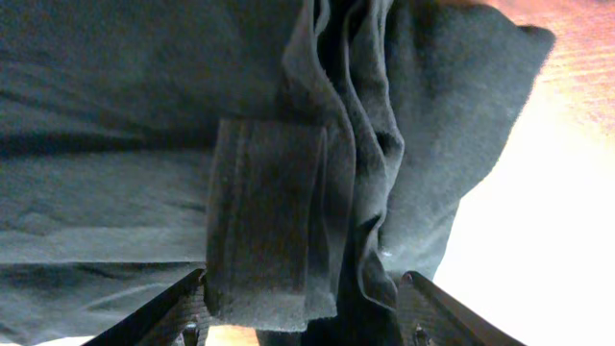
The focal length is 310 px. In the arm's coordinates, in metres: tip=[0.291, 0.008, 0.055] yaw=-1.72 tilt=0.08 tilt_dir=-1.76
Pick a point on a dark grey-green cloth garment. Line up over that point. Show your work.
Dark grey-green cloth garment: pixel (398, 77)
Spot straight below the gripper: (295, 189)
Gap right in the picture ≈ 0.037 m
Gap up in the picture ≈ 0.055 m
Picture right, in the arm's axes = (cos(yaw), sin(yaw)) = (cos(-1.72), sin(-1.72)) = (-0.149, -0.989)
Picture up, in the arm's axes = (-sin(yaw), cos(yaw)) = (0.989, -0.149)
Move = gap right × picture right + gap up × picture up = 0.037 × (-0.149, -0.989) + 0.055 × (0.989, -0.149) = (0.049, -0.045) m
New position = tip + move = (0.291, 0.008) + (0.049, -0.045) = (0.340, -0.037) m
Length of the move = √(0.049² + (-0.045)²) = 0.067 m
Lined up to begin with (within 0.02 m)? 0.067 ≥ 0.02, so no
